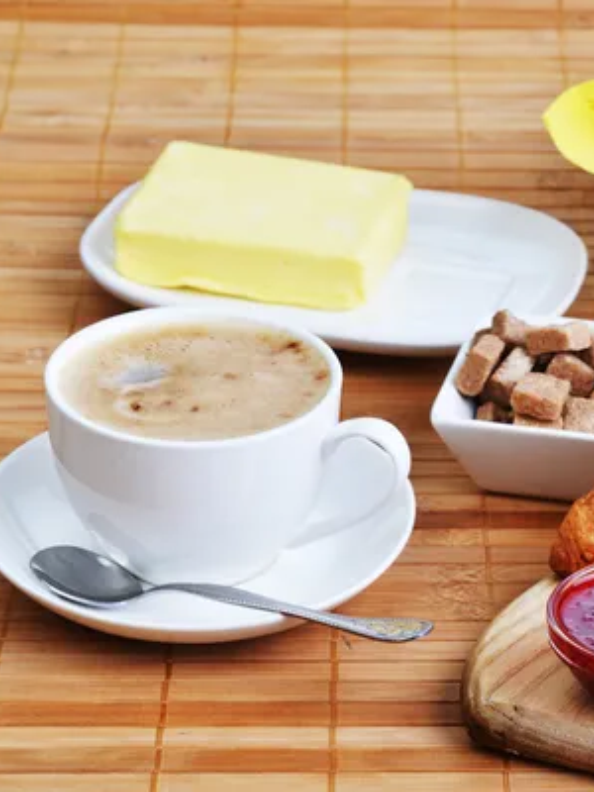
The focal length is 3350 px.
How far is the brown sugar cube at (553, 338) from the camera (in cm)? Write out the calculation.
Edge pixels: (523, 341), (592, 334)
Real size ≈ 2.5 cm
Apparent size = sqrt((592 - 523)^2 + (341 - 334)^2) = 69 px
Distance from the camera = focal length * real size / apparent size = 3350 * 2.5 / 69 = 121.4 cm
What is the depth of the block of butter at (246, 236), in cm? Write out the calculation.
Edge pixels: (123, 208), (402, 249)
Real size ≈ 10.9 cm
Apparent size = sqrt((402 - 123)^2 + (249 - 208)^2) = 282 px
Distance from the camera = focal length * real size / apparent size = 3350 * 10.9 / 282 = 129.5 cm
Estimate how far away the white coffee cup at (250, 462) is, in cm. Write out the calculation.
Edge pixels: (49, 444), (409, 446)
Real size ≈ 11.7 cm
Apparent size = sqrt((409 - 49)^2 + (446 - 444)^2) = 360 px
Distance from the camera = focal length * real size / apparent size = 3350 * 11.7 / 360 = 108.9 cm
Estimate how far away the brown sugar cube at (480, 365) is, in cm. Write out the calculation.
Edge pixels: (496, 335), (462, 395)
Real size ≈ 2.5 cm
Apparent size = sqrt((496 - 462)^2 + (395 - 335)^2) = 69 px
Distance from the camera = focal length * real size / apparent size = 3350 * 2.5 / 69 = 121.4 cm
